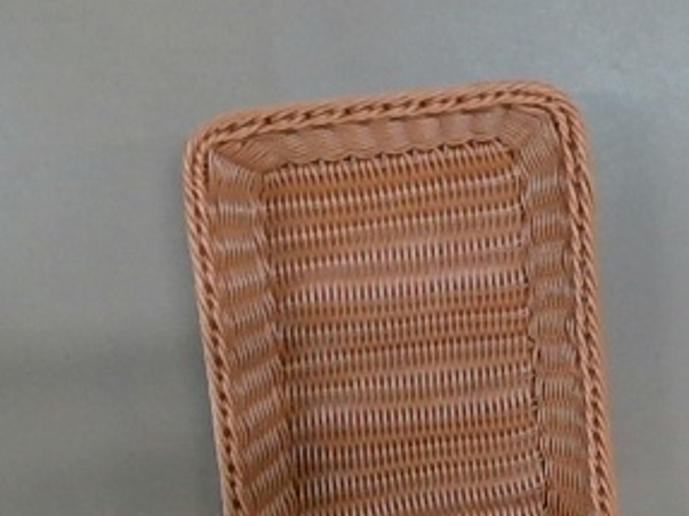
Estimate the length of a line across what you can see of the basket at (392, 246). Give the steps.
Physical size ≈ 23.9 cm
Edges: (213, 386), (599, 344)
Size in the image = sqrt((599 - 213)^2 + (386 - 344)^2) = 388 px
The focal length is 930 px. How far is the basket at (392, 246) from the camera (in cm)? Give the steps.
Distance = focal length * physical size / size in the image = 930 * 23.9 / 388 = 57.3 cm
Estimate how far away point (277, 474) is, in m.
0.625
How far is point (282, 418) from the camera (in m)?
0.629
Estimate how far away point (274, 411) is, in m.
0.623
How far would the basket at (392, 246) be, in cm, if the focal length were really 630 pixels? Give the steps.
Distance = focal length * physical size / size in the image = 630 * 23.9 / 388 = 38.8 cm
